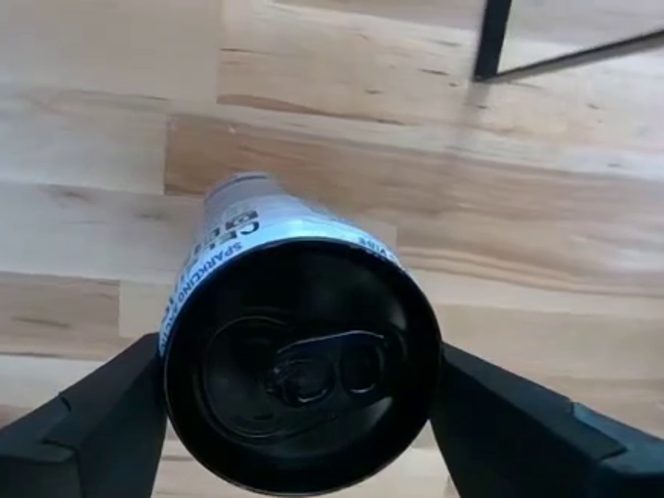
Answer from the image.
- Tell me how far the end effector's fingertips are from the slim white-and-silver can seen at column 297, row 358. Measure in millimeters.
- 16 mm.
